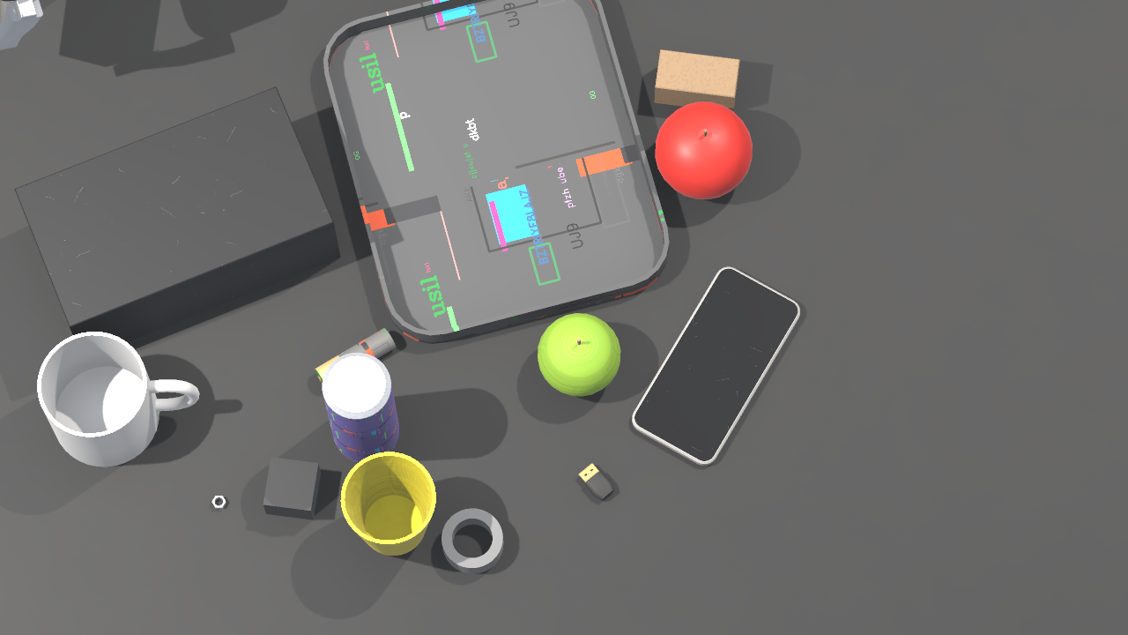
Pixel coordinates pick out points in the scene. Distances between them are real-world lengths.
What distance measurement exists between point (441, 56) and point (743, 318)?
1.097ft

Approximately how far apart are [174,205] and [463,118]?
0.261 meters

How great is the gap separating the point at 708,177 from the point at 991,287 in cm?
24.7

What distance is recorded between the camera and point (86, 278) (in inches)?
117.39

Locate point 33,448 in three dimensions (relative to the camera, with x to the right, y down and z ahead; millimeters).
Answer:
(-423, 104, 3032)

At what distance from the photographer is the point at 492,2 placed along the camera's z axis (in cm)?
314.1

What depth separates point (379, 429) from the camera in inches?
116.00

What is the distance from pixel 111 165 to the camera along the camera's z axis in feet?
9.874

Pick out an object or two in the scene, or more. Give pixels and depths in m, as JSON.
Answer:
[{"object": "mug", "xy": [104, 399], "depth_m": 3.040}, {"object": "cup", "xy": [389, 502], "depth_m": 3.012}]

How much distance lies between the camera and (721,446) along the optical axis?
3021mm

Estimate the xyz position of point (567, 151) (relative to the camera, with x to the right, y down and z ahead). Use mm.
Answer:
(3, -135, 3101)

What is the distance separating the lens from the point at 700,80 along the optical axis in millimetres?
3083

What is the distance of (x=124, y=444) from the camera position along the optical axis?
9.798 ft

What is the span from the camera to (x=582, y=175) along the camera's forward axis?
3094 mm

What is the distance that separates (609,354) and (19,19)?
52.8cm
